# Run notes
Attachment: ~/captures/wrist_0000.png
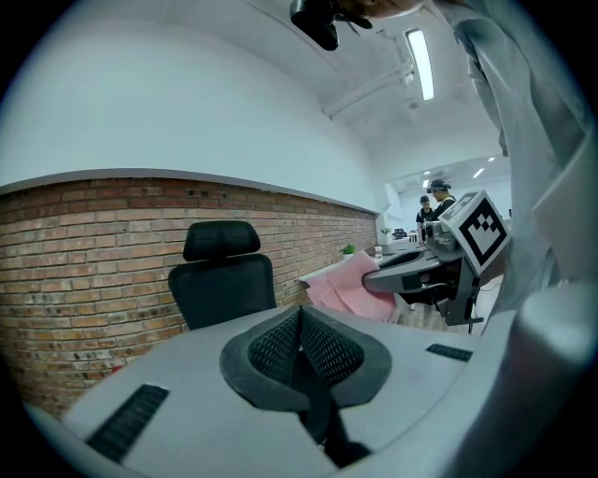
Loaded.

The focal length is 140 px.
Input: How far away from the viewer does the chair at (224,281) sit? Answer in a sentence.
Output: Looking through the camera, the chair at (224,281) is about 697 millimetres away.
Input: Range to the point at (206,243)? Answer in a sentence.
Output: Relative to the camera, the point at (206,243) sits at a depth of 610 millimetres.
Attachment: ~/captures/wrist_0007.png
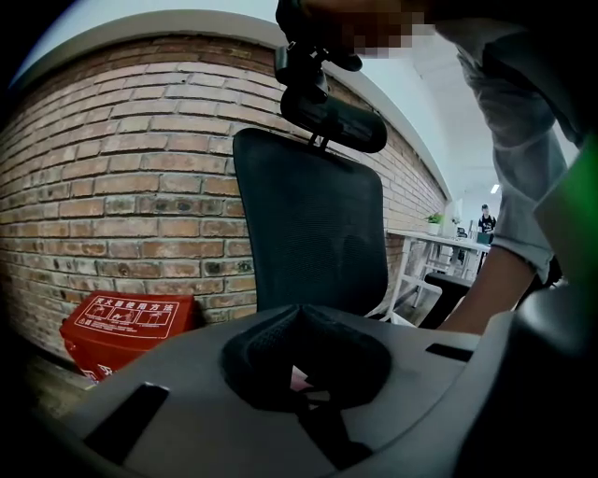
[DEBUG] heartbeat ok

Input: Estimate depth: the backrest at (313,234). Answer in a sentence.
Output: Looking through the camera, the backrest at (313,234) is about 351 millimetres away.
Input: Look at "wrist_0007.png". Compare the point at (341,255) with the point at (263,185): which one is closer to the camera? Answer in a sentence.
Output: Between the point at (341,255) and the point at (263,185), the one closer to the camera is the point at (263,185).
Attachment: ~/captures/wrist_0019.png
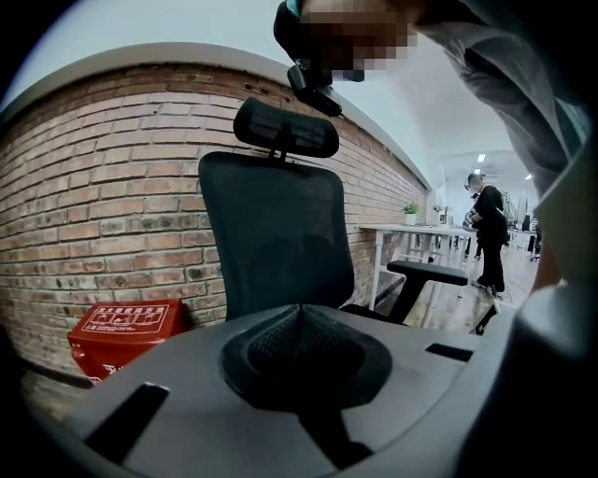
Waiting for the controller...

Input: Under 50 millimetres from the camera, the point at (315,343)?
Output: No.
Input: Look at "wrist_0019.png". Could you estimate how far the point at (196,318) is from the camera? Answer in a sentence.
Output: The point at (196,318) has a depth from the camera of 435 millimetres.
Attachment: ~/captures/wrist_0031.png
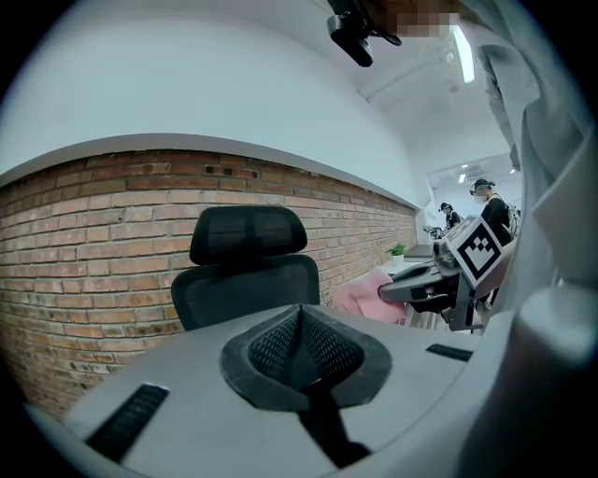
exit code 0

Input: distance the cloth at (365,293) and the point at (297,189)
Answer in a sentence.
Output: The straight-line distance between the cloth at (365,293) and the point at (297,189) is 708 millimetres.
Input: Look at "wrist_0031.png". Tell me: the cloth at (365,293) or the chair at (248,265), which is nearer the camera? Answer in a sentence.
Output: Of the cloth at (365,293) and the chair at (248,265), the camera is closer to the cloth.
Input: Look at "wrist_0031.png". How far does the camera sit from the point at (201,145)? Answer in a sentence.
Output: Along the camera's viewing axis, the point at (201,145) is 449 millimetres out.
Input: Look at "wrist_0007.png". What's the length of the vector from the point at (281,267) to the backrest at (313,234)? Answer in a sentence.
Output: In the real scene, the point at (281,267) and the backrest at (313,234) are separated by 114 millimetres, point to point.
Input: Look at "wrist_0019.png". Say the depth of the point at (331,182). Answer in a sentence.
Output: The distance between the lens and the point at (331,182) is 545 millimetres.
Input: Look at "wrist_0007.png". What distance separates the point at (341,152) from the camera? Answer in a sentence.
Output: The photo places the point at (341,152) at a depth of 552 millimetres.
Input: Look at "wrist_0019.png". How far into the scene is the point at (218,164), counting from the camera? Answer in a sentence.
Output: Along the camera's viewing axis, the point at (218,164) is 350 millimetres out.
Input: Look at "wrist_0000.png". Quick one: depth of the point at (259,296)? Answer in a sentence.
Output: Measured from the camera, the point at (259,296) is 794 millimetres away.
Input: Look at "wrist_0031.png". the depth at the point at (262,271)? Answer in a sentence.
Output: The distance between the lens and the point at (262,271) is 532 millimetres.
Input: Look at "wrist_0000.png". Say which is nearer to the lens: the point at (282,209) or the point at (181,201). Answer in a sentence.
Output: For the point at (282,209) versus the point at (181,201), closer to the camera is the point at (181,201).
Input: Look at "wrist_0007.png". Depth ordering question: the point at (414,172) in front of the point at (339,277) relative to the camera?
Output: No.
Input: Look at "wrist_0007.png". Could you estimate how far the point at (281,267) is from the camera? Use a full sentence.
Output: The camera's distance to the point at (281,267) comes out to 315 millimetres.
